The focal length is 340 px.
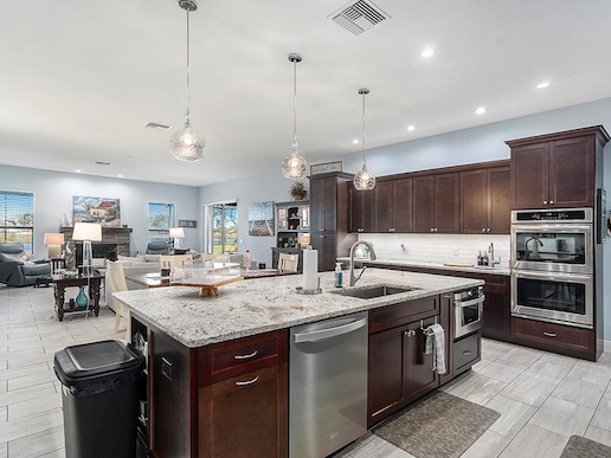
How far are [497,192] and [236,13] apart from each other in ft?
13.2

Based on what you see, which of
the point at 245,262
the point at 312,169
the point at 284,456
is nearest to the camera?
the point at 284,456

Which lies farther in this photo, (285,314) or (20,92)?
(20,92)

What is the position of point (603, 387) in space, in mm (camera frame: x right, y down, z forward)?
(2795, 1490, 3068)

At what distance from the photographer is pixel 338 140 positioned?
20.8ft

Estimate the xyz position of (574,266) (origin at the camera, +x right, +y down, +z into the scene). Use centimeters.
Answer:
(311, 44, 381)

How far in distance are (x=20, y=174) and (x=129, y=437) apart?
34.5ft

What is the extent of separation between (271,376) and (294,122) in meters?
4.11

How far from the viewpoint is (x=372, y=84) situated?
392 centimetres

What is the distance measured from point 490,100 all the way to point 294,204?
4851 millimetres

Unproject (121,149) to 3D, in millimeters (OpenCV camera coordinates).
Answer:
(-3801, -1634, 7253)

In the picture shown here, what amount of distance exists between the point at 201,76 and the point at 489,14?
2800mm

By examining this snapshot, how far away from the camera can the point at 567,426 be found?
2.45m

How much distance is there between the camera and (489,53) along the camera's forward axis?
3186 mm

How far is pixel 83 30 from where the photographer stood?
301 centimetres

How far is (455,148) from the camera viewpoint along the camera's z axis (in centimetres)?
557

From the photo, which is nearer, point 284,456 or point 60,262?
point 284,456

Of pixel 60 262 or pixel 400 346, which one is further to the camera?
pixel 60 262

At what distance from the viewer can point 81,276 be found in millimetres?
5737

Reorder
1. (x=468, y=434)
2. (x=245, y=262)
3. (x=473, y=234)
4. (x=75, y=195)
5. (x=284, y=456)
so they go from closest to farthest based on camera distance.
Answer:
(x=284, y=456) < (x=468, y=434) < (x=473, y=234) < (x=245, y=262) < (x=75, y=195)

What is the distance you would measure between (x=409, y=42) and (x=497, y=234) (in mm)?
3136

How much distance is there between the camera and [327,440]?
2.02m

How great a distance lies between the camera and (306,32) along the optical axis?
9.59 feet
